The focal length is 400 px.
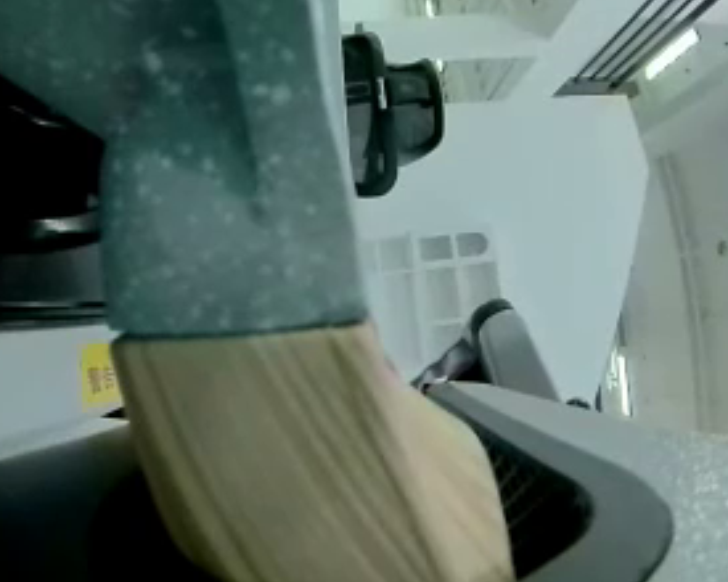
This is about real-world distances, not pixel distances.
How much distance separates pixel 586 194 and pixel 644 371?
413.0 cm

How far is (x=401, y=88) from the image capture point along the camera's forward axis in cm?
90.1

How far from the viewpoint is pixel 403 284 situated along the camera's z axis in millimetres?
2851

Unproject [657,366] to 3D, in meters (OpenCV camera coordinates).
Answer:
(4.261, 1.300, 5.177)

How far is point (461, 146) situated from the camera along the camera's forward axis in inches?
113.25

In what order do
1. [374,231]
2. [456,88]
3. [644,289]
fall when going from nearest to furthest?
1. [374,231]
2. [456,88]
3. [644,289]

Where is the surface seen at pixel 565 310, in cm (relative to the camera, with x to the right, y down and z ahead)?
(152.1, 19.6, 288.3)

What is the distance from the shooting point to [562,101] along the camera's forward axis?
291.6 cm

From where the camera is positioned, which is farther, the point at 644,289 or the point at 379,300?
the point at 644,289

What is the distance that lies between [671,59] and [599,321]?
3.797 m

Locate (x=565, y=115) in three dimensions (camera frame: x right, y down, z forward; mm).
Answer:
(1720, -1436, 2911)

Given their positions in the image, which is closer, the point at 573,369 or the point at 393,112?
the point at 393,112

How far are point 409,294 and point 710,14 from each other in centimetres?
330.8

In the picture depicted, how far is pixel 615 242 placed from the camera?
291.6cm

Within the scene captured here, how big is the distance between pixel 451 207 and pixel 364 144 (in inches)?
80.38

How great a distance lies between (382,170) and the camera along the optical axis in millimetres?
928

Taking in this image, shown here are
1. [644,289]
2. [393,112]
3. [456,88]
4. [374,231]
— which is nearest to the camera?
[393,112]

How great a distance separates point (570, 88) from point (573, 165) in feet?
2.663

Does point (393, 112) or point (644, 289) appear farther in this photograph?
point (644, 289)

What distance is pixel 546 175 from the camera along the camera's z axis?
2889 millimetres

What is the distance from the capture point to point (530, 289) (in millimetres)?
2864

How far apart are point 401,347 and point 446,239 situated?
84.0 cm

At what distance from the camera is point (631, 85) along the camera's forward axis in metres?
3.087
